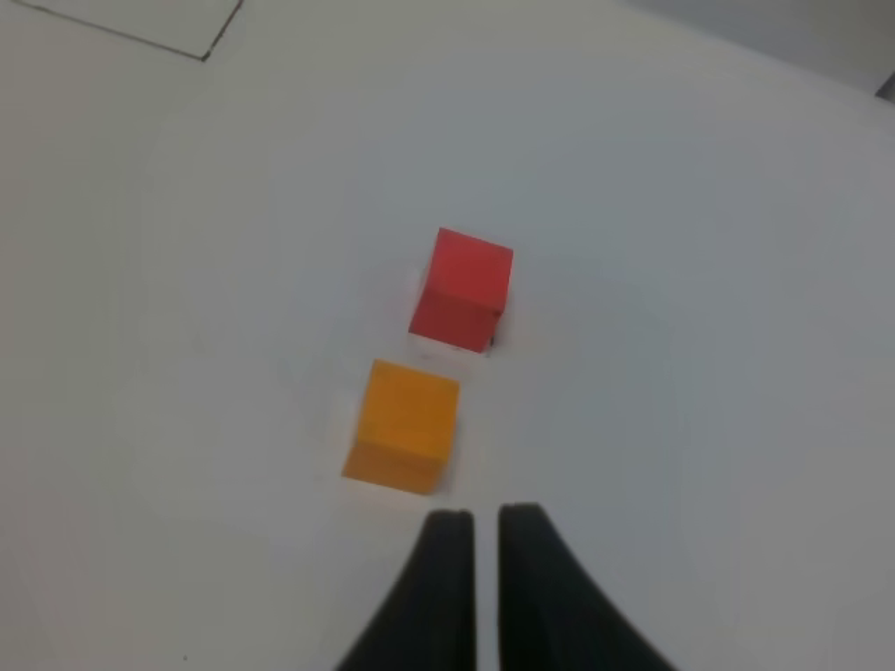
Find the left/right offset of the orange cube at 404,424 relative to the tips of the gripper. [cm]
1.5 left
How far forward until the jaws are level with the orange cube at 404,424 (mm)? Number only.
212
